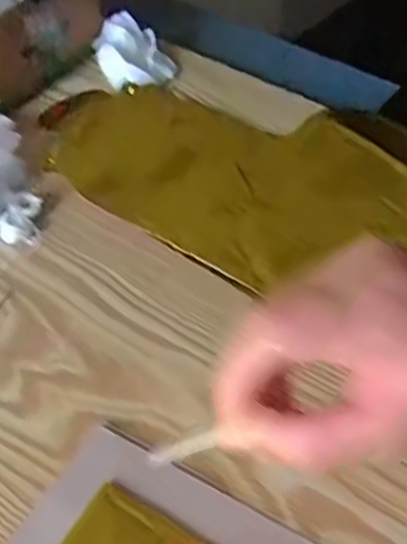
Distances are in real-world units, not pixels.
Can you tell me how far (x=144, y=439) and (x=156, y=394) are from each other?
0.106ft

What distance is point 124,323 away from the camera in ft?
1.359

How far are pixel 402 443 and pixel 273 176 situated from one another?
29.3 centimetres

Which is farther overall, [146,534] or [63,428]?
[63,428]

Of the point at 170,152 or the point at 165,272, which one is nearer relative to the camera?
the point at 165,272

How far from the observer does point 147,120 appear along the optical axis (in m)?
0.529

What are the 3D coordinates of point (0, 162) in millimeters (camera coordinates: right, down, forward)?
(-146, -75, 492)

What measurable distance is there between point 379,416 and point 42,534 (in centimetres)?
19.4

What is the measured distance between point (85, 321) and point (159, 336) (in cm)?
4.8

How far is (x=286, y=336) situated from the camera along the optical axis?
0.682 ft

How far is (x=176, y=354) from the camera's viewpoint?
0.397 meters

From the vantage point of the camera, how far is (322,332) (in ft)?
0.679

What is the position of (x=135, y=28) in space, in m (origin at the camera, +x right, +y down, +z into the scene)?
(-0.058, -0.195, 0.597)

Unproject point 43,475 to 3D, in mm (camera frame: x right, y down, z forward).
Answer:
(-87, 109, 341)

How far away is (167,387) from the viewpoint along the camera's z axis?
38.1 centimetres

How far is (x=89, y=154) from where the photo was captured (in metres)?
0.509

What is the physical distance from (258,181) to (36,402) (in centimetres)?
21.7

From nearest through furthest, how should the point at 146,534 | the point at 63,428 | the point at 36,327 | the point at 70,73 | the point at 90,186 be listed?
the point at 146,534 < the point at 63,428 < the point at 36,327 < the point at 90,186 < the point at 70,73

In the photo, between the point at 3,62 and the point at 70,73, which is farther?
the point at 70,73

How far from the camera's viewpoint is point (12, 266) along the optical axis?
0.447 meters

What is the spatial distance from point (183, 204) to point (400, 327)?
11.26 inches

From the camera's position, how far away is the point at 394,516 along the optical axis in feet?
1.063

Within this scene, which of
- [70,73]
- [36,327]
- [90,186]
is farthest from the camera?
[70,73]
